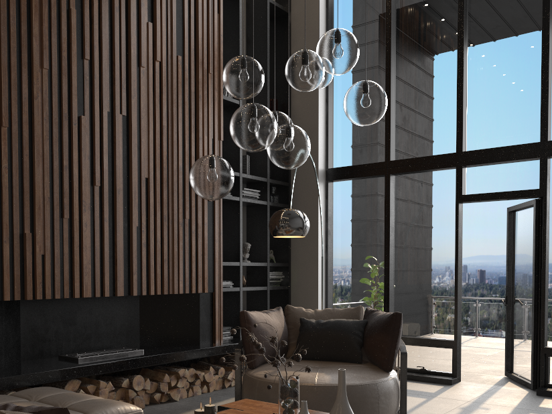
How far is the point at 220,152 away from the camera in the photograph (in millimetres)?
6377

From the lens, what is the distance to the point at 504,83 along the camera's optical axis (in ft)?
20.9

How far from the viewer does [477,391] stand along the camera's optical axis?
577cm

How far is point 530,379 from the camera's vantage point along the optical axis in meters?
5.99

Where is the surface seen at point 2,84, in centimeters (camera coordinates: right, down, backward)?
(-202, -89, -451)

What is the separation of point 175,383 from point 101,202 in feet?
5.89

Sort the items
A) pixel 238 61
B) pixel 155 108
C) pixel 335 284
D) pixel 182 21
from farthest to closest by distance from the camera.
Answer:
pixel 335 284, pixel 182 21, pixel 155 108, pixel 238 61

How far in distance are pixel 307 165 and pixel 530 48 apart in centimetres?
274

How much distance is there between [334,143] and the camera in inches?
300

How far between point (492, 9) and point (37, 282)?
5.32 m

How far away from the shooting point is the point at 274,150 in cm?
317

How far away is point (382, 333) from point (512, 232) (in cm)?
276

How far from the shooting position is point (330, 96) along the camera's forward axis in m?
7.65

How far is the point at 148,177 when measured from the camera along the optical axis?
5559 mm

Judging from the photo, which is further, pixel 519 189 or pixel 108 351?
pixel 519 189

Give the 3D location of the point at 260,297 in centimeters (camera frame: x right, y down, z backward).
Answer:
(-20, 112, -716)

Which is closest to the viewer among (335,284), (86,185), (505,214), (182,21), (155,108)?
(86,185)

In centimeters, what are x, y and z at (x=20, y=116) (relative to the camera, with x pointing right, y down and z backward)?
(-195, -68, -463)

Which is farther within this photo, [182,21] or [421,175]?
[421,175]

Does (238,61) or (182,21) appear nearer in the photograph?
(238,61)

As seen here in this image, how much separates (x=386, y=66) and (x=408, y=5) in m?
0.73

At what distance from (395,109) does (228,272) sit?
2746 mm

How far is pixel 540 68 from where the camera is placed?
6.18 m
